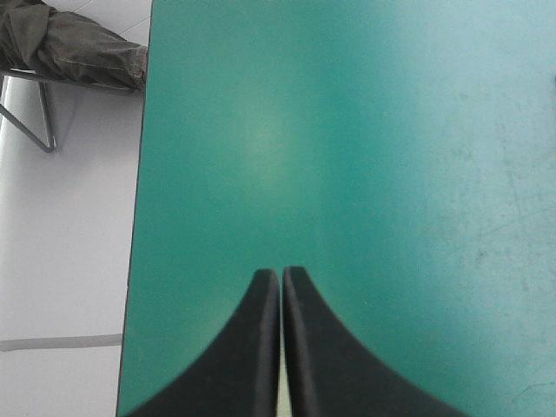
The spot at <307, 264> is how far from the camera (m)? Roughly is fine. about 0.35m
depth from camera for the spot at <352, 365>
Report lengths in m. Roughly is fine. about 0.07m
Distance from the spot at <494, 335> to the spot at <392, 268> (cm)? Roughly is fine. about 8cm
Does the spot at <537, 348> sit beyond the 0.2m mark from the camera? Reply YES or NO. YES
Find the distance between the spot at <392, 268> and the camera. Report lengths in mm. about 328mm
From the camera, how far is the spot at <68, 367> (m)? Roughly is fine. about 1.41m
